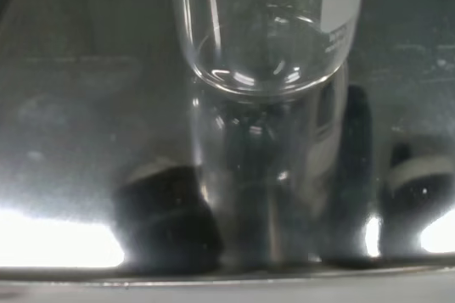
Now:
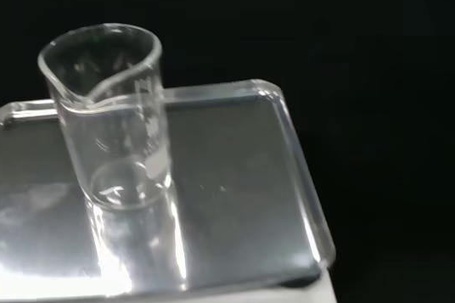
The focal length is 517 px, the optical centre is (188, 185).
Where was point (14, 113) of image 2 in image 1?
out of view
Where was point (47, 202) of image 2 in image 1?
[109, 85]
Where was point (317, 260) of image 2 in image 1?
out of view
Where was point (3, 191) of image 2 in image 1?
[32, 68]
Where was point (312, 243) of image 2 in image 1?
out of view
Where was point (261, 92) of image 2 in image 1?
out of view
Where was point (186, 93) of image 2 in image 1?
out of view
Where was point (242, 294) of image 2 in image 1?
out of view
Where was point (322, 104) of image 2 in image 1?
out of view
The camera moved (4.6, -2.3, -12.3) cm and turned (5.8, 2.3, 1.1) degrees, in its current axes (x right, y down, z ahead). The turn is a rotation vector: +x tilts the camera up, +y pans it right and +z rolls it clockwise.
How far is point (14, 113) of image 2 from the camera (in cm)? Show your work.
Match in image 1: out of view, so can't triangulate
Depth ≈ 34.4 cm
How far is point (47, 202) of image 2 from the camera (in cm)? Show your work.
Match in image 1: (109, 85)
Lens distortion: small
Corrected for the turn = (109, 85) rotated by (-5.8, -2.3, -1.1) degrees = (87, 140)
Disparity in y = 140 - 202 = -62 px
Pixels from centre = 140 - 185 = -45 px
Depth = (focal length · move down - pixels from centre · move ahead) / disparity = (517 · (-2.3) - (-45) · (-12.3)) / (-62) = (-1189.1 - 553.5) / (-62) = -1742.6 / (-62) = 28.1 cm
